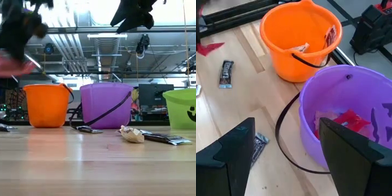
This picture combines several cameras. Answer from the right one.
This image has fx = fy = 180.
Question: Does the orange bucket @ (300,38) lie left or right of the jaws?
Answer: right

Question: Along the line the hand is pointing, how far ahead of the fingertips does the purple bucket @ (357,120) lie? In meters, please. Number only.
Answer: 0.236

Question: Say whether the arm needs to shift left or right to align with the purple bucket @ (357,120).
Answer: right

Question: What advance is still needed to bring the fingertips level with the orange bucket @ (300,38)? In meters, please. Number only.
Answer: 0.389

